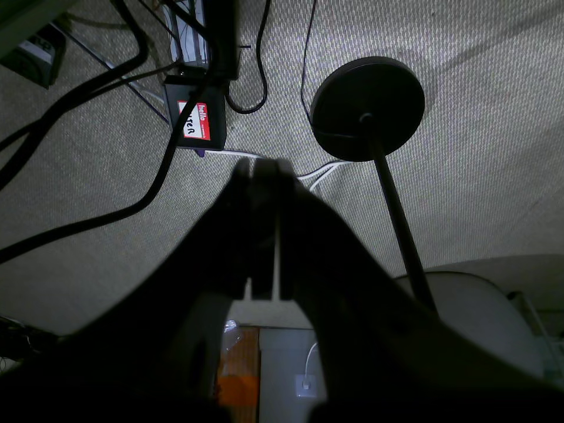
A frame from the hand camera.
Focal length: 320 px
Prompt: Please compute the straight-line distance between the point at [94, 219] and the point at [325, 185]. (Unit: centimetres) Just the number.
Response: 66.0

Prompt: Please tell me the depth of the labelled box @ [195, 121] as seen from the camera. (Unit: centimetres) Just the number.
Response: 58.0

